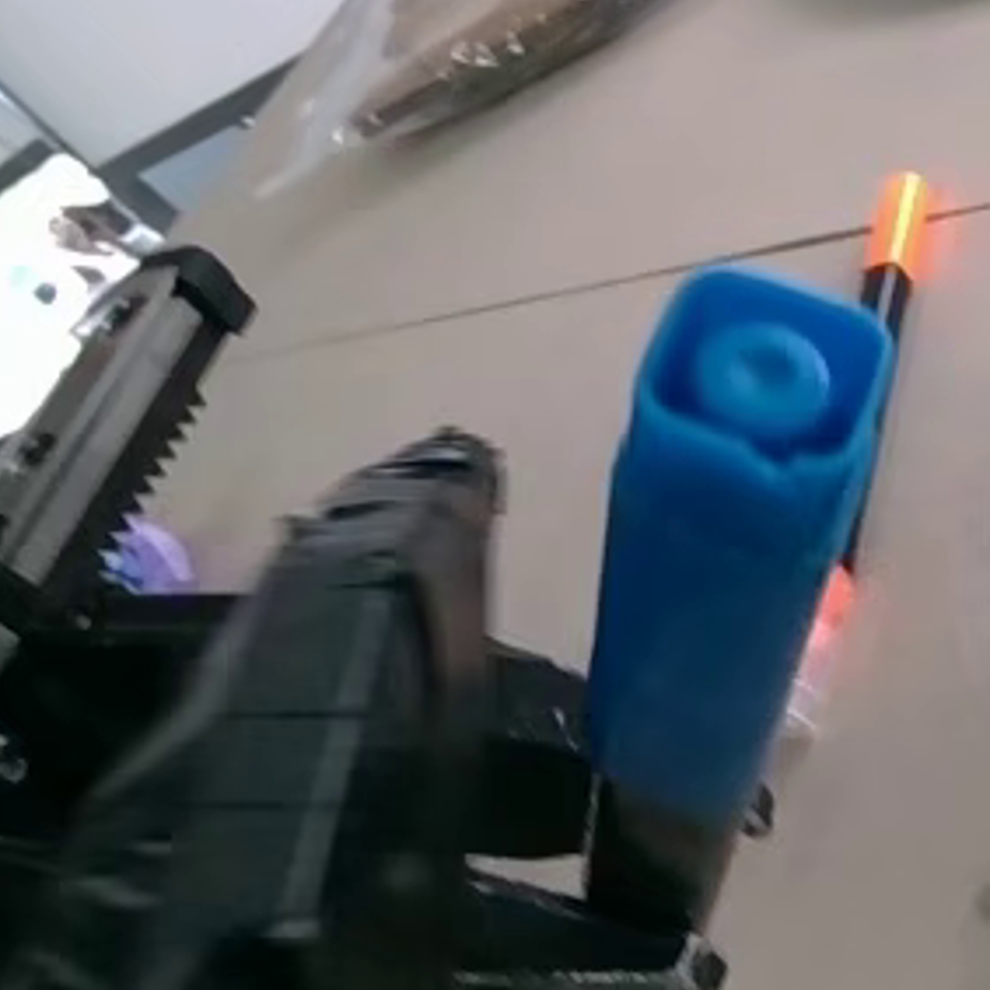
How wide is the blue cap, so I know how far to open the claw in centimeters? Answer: About 1.5 cm
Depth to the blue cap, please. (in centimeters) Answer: About 8.9 cm
